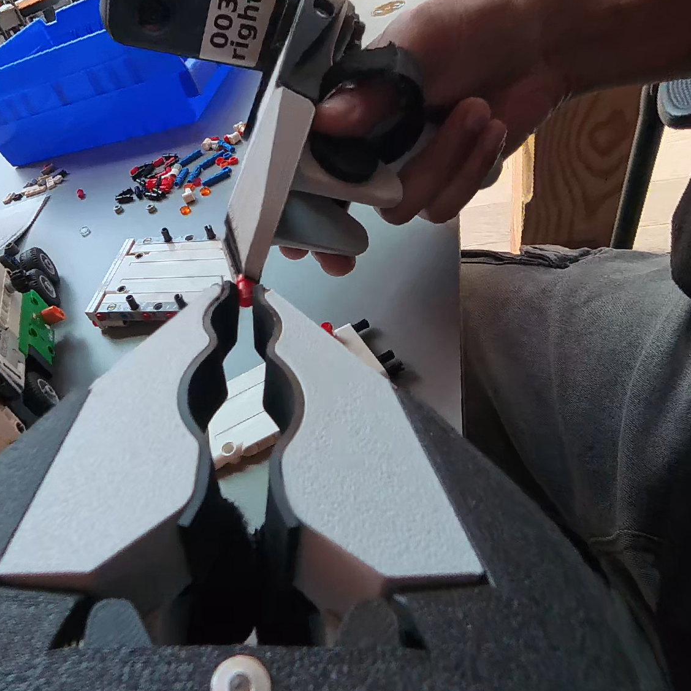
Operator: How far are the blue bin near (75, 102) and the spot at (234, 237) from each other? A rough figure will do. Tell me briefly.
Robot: roughly 0.44 m
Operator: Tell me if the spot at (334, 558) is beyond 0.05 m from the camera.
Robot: yes
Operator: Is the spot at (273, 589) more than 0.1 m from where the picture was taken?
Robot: yes
